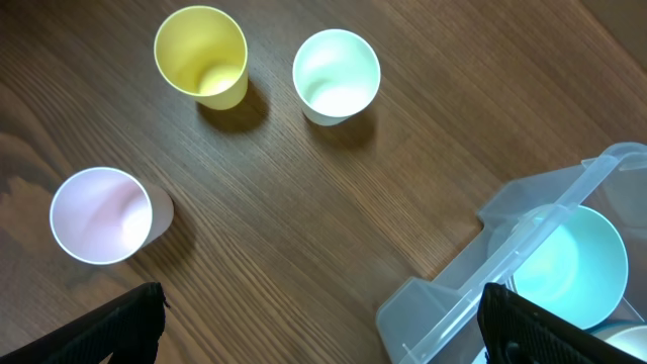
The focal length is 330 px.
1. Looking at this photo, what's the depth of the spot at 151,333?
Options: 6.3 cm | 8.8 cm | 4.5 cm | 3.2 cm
8.8 cm
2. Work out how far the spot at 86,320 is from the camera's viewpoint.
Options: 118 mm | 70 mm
70 mm
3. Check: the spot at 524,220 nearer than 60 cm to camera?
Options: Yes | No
Yes
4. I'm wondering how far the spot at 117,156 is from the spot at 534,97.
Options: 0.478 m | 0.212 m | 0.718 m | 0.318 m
0.478 m
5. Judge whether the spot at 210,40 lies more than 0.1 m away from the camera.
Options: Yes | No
Yes
